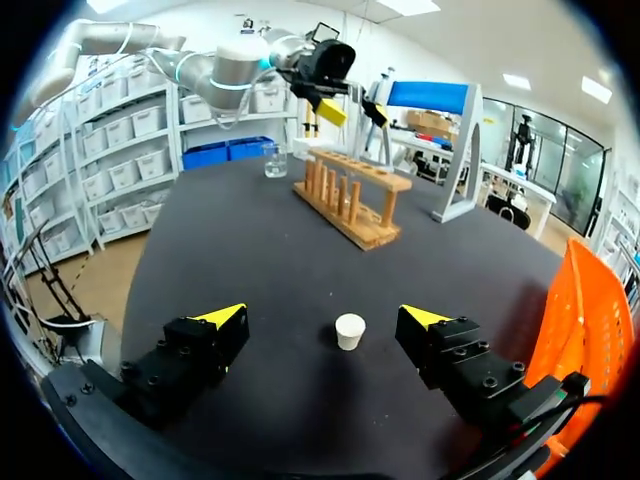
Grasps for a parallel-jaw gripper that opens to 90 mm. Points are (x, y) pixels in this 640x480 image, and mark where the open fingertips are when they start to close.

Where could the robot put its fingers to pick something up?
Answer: [[321, 338], [374, 337]]

